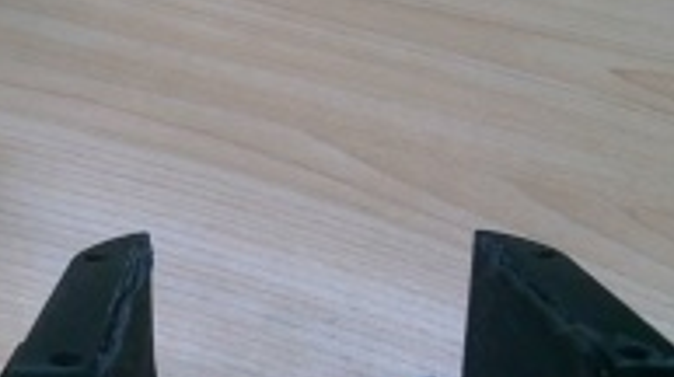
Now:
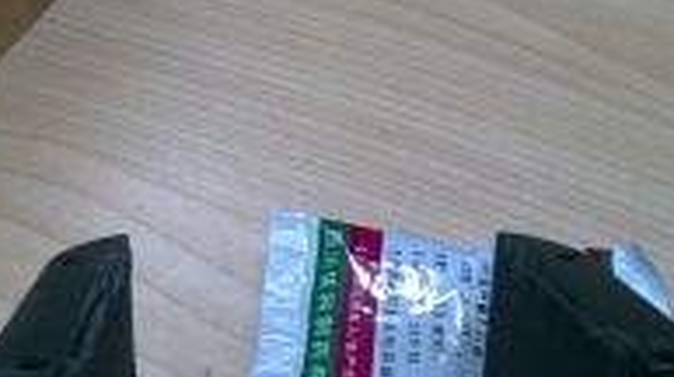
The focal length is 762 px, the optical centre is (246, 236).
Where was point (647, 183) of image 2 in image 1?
[440, 306]
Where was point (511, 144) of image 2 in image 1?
[320, 278]
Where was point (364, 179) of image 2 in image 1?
[188, 328]
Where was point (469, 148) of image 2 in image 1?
[283, 285]
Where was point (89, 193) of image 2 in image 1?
out of view
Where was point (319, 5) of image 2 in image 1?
[131, 140]
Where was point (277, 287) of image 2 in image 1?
out of view
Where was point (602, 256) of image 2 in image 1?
out of view
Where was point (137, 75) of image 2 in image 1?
out of view
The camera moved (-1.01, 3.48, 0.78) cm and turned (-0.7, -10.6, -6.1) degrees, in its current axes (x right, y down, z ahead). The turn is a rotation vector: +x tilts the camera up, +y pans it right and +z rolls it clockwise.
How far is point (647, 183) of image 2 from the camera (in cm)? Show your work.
Match in image 1: (440, 306)
Lens distortion: small
With the camera's turn undone = (440, 306) rotated by (0.7, 10.6, 6.1) degrees = (590, 330)
Parallax in y = 330 − 183 = 147 px
Pixels from centre = 330 − 236 = 94 px
Depth = (focal length × move down − pixels from centre × move ahead) ÷ parallax = (762 × 3.48 − 94 × 0.78) ÷ 147 = (2651.76 − 73.32) ÷ 147 = 2578.44 ÷ 147 = 17.5 cm
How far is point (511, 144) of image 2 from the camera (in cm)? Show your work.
Match in image 1: (320, 278)
Lens distortion: small
With the camera's turn undone = (320, 278) rotated by (0.7, 10.6, 6.1) degrees = (462, 286)
Parallax in y = 286 − 144 = 142 px
Pixels from centre = 286 − 236 = 50 px
Depth = (focal length × move down − pixels from centre × move ahead) ÷ parallax = (762 × 3.48 − 50 × 0.78) ÷ 142 = (2651.76 − 39) ÷ 142 = 2612.76 ÷ 142 = 18.4 cm
